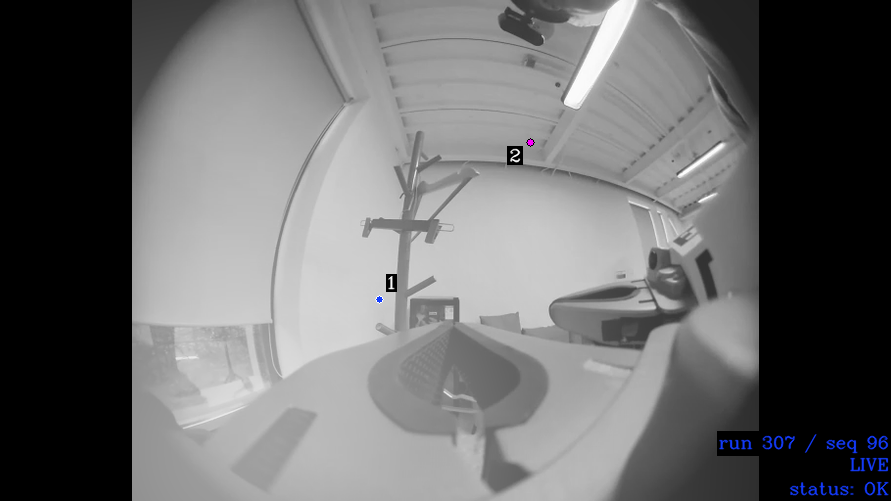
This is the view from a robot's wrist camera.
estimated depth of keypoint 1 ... 1.23 m
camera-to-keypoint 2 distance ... 1.55 m
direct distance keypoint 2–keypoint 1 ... 2.56 m
